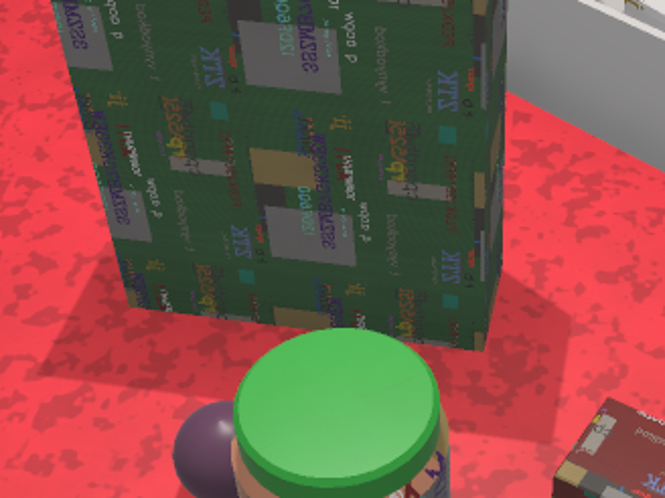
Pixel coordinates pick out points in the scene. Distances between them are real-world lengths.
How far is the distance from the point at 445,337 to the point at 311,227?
0.077 metres

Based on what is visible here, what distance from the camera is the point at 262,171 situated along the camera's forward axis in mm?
520

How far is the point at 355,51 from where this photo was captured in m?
0.469

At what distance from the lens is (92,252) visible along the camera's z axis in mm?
627

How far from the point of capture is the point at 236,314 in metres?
0.583

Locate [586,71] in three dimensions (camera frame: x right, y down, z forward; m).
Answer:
(0.126, -0.088, 0.643)

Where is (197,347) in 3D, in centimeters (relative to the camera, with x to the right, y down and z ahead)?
(-5.8, 4.3, 57.7)

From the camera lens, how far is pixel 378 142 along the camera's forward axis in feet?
1.625

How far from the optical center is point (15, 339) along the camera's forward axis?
1.935ft

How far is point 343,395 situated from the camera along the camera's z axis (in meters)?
0.426

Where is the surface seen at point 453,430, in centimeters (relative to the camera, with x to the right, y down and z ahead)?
(4.9, 7.4, 53.2)

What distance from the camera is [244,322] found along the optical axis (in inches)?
23.07

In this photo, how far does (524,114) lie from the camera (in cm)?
68.1
